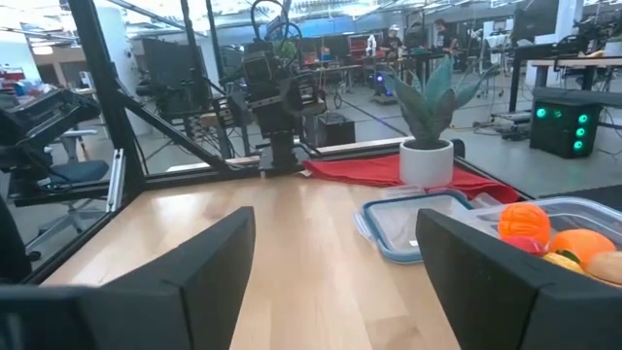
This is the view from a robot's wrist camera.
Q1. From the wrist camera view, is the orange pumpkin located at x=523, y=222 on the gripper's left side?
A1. no

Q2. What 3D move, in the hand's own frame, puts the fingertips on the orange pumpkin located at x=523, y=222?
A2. right 201 mm, down 99 mm, forward 181 mm

